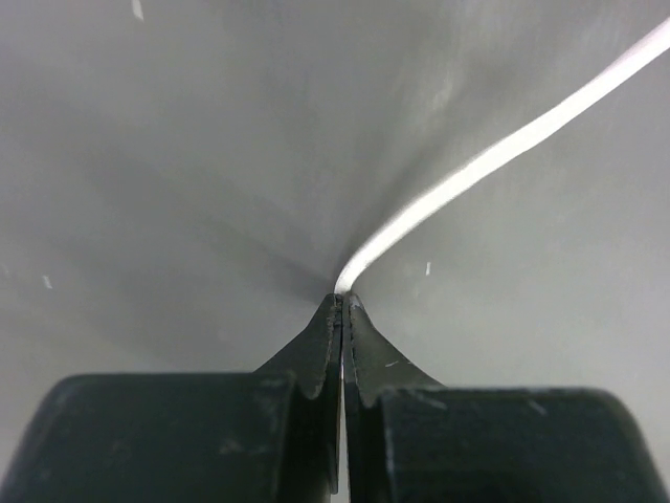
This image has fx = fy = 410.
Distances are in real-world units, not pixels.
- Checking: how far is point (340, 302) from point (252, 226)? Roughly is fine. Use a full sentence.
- A string stretched from point (340, 302) to point (252, 226) would measure 39 mm.
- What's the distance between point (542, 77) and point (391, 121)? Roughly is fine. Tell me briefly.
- The distance separating point (542, 77) and point (391, 121) is roughly 43 mm.
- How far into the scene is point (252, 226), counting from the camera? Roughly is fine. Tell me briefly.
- From the lens, point (252, 226) is about 138 mm away.
